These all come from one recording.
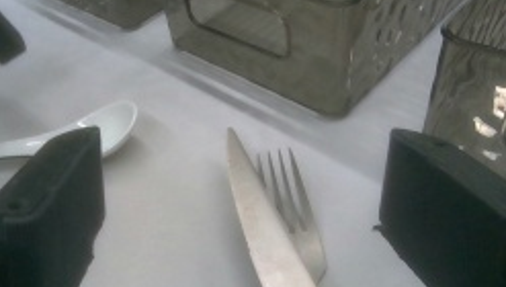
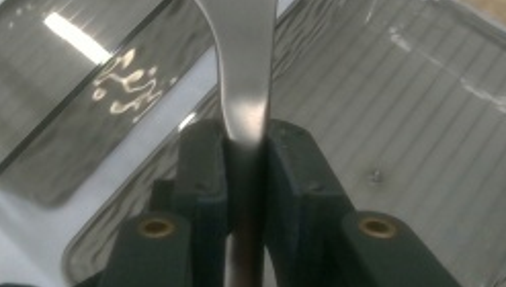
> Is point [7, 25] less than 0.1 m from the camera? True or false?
false
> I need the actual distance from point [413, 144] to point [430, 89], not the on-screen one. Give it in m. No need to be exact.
0.04 m
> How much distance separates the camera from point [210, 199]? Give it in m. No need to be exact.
0.07 m
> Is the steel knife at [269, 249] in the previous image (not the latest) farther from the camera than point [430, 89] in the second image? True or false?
false
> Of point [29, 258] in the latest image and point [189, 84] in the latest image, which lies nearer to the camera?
point [29, 258] in the latest image
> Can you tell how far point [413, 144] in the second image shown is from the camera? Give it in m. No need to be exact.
0.26 m
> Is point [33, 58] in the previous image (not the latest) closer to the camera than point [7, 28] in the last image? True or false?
false
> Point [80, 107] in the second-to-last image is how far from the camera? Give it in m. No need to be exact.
0.30 m
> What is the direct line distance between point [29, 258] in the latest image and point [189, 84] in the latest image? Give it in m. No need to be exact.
0.13 m
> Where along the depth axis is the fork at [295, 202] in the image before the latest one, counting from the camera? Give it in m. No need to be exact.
0.23 m
